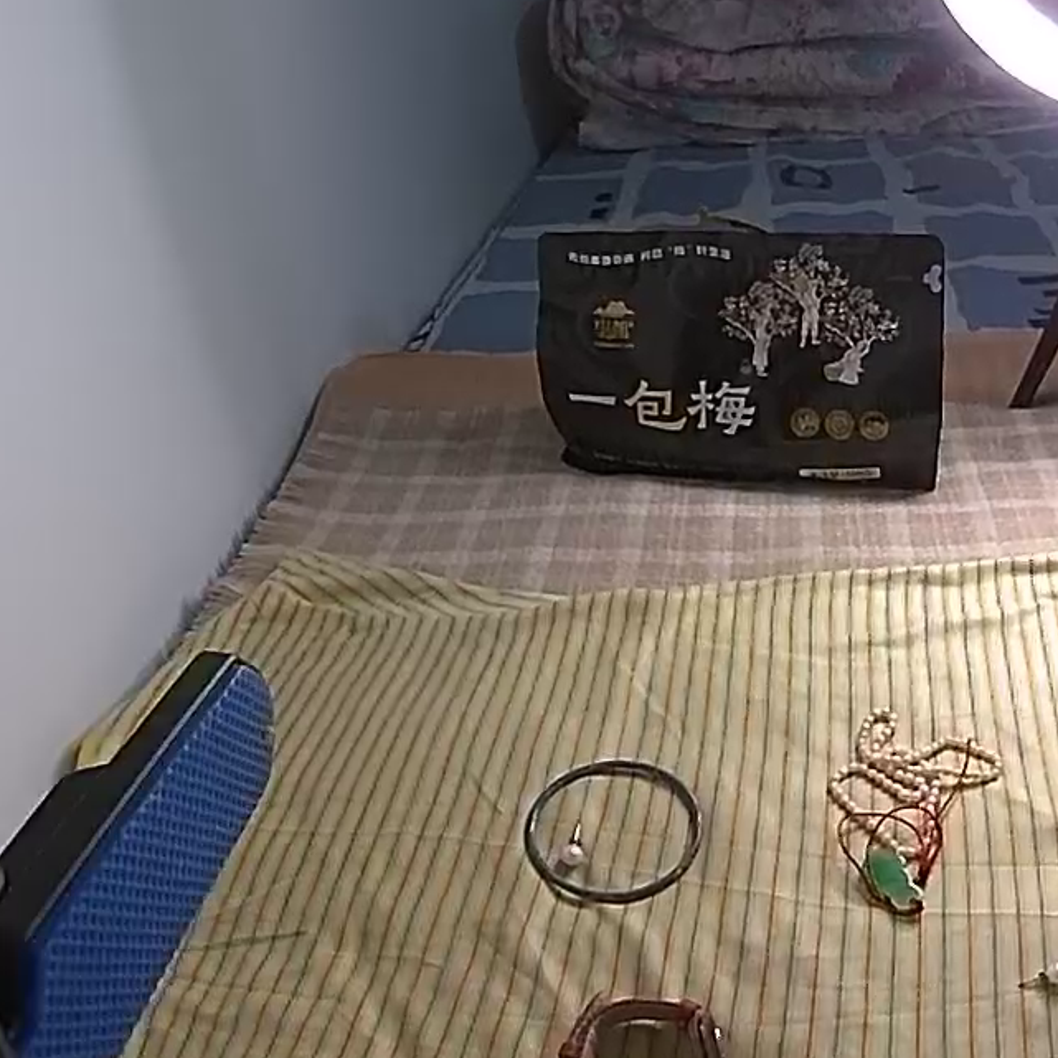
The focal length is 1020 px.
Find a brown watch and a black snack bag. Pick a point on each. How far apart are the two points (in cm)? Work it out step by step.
Brown watch: at (599, 1017), depth: about 29.8 cm
Black snack bag: at (692, 347), depth: about 58.7 cm
Gap in the image plane: about 23.9 cm
Depth gap = 58.7 - 29.8 = 28.9 cm
Distance = sqrt(gap in the image plane^2 + depth gap^2) = sqrt(23.9^2 + 28.9^2) = 37.5 cm
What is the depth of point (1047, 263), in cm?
90.4
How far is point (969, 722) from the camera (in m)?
0.423
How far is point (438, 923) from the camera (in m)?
0.351
